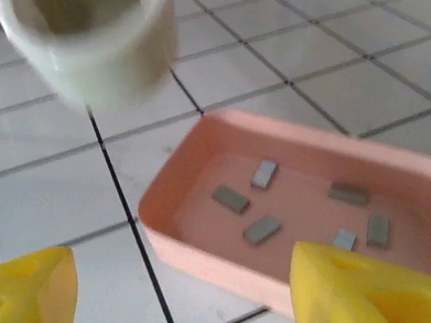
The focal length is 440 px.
(1) Measure the gap from the fingertips to the pink tray located at column 205, row 262. Measure in millimetres.
Solution: about 177 mm
